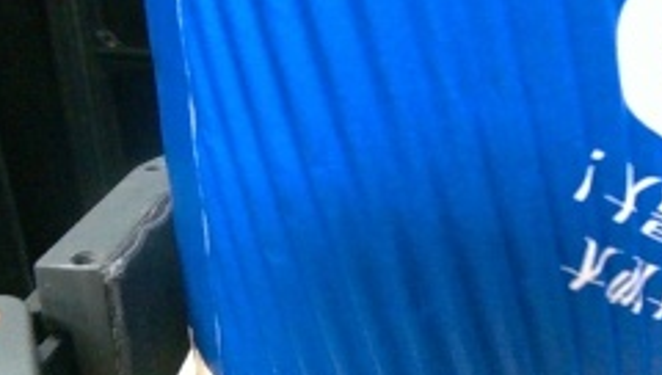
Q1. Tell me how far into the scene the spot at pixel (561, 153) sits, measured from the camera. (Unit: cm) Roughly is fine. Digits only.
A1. 5

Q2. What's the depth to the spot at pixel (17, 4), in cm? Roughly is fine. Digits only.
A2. 117

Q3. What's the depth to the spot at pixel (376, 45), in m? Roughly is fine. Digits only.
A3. 0.04

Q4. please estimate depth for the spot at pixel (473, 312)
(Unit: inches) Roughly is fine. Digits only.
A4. 2

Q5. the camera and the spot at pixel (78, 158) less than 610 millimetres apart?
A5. no

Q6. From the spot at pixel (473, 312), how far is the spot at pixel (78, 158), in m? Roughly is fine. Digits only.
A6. 1.37

